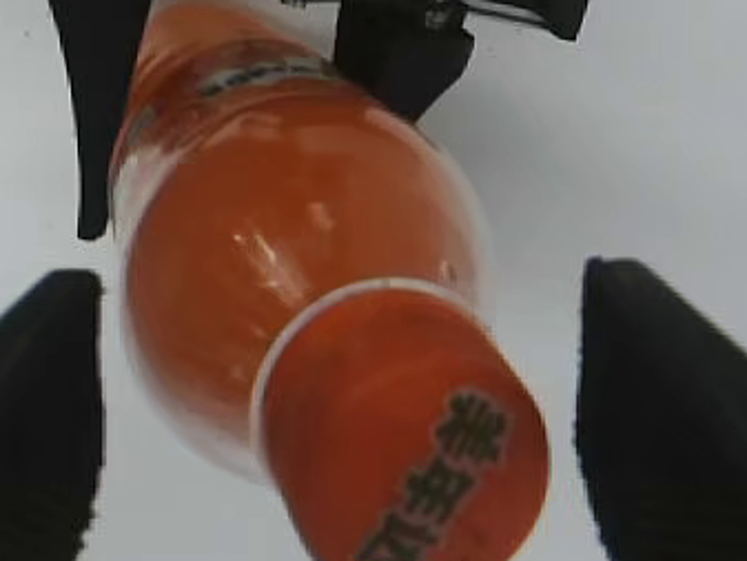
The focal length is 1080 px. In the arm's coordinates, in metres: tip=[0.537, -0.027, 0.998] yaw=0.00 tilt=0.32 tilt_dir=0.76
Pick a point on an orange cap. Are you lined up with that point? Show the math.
Orange cap: pixel (413, 475)
Going straight down, the gripper lands at: (349, 351)
Offset right in the picture ~ 0.004 m
Offset up in the picture ~ -0.010 m
Picture right, in the arm's axes = (cos(yaw), sin(yaw)) = (cos(0.00), sin(0.00)) = (1.000, 0.000)
Picture up, in the arm's axes = (-sin(yaw), cos(yaw)) = (0.000, 1.000)
Move = offset right * picture right + offset up * picture up = 0.004 * (1.000, 0.000) + (-0.010) * (0.000, 1.000) = (0.004, -0.010) m
New position = tip + move = (0.537, -0.027) + (0.004, -0.010) = (0.541, -0.037) m
Length of the move = sqrt(0.004**2 + (-0.010)**2) = 0.011 m
Lined up (within 0.02 m)? 0.011 < 0.02, so yes
